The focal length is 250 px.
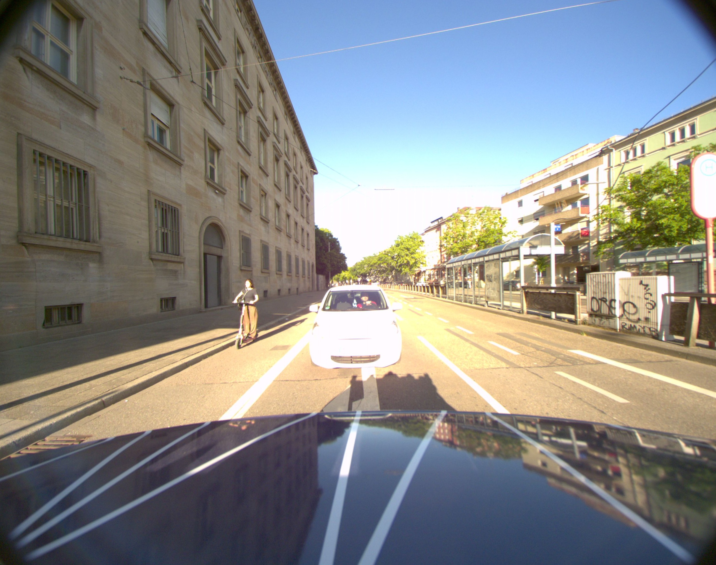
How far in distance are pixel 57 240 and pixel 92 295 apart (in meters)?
1.55

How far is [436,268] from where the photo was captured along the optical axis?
6488cm

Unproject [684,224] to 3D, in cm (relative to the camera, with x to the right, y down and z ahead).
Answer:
(2553, -477, 1975)

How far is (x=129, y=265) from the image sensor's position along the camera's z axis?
8137 millimetres

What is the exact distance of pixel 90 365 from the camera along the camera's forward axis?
4984 mm

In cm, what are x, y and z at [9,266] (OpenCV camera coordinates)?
(-743, -39, 534)

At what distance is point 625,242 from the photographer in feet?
88.5

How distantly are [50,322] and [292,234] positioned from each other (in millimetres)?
22156

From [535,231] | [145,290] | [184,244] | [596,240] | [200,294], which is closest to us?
[145,290]

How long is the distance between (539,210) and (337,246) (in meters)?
40.5

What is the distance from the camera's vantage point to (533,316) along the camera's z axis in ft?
32.5

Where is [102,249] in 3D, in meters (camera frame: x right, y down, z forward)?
(-7.44, -1.03, 7.27)

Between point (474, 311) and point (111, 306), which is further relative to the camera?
point (474, 311)

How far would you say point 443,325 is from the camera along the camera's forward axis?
29.7 ft

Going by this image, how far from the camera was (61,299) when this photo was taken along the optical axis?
20.5 ft

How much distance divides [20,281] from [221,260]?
861cm

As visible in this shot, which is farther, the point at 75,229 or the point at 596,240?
the point at 596,240

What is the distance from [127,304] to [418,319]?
1029 centimetres

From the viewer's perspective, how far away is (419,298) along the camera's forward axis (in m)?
21.4

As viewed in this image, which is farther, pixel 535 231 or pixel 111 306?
pixel 535 231

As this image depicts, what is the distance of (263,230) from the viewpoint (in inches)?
763

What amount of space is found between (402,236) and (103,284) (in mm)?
64300

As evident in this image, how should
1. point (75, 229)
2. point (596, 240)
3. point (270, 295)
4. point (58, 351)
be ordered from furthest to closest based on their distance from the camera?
point (596, 240), point (270, 295), point (75, 229), point (58, 351)
